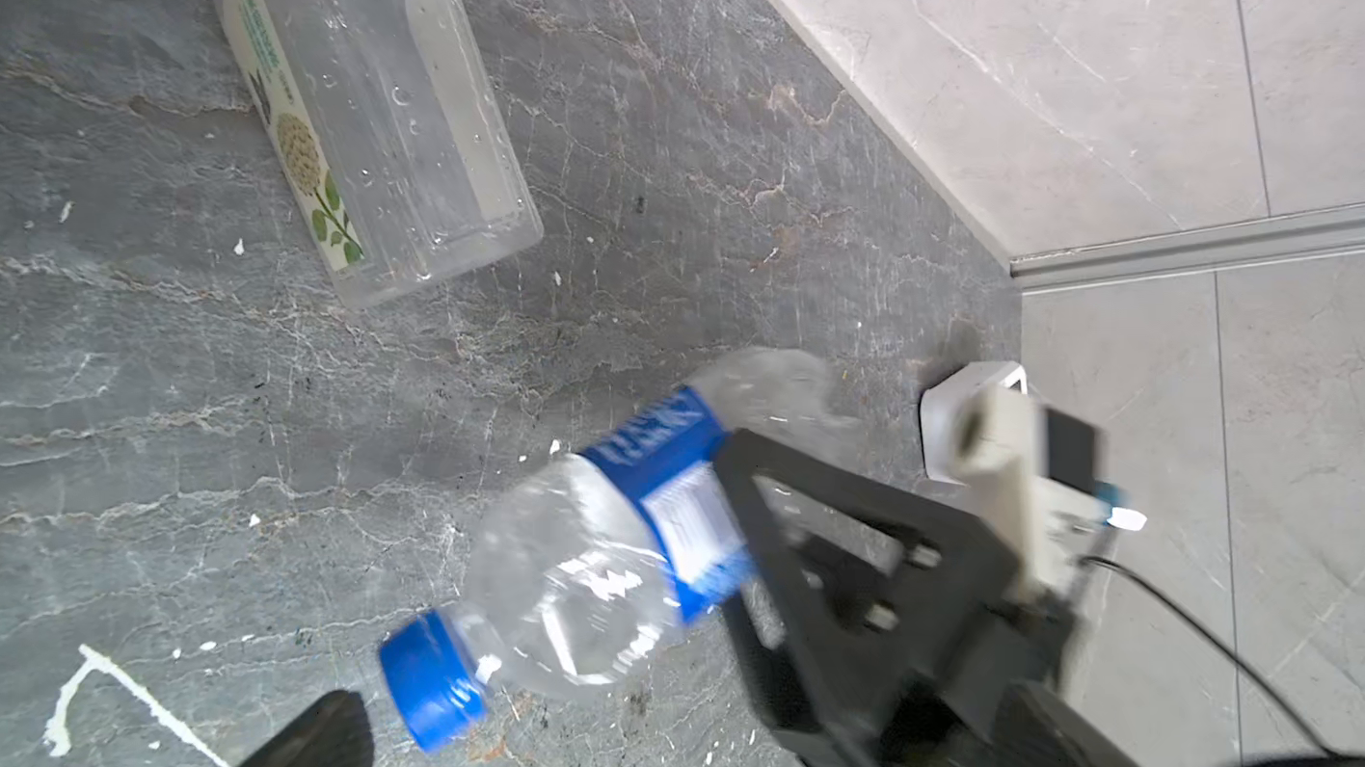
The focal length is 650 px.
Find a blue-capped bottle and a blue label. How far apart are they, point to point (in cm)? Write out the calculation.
Blue-capped bottle: at (612, 552), depth ≈ 16.8 cm
Blue label: at (657, 452), depth ≈ 18.3 cm
Difference in the image plane ≈ 2.5 cm
Depth difference = 18.3 − 16.8 = 1.5 cm
Straight-line distance = √(difference in the image plane² + depth difference²) = √(2.5² + 1.5²) = 2.9 cm
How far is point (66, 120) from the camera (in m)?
0.175
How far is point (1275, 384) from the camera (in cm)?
64.0
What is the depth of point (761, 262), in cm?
39.9
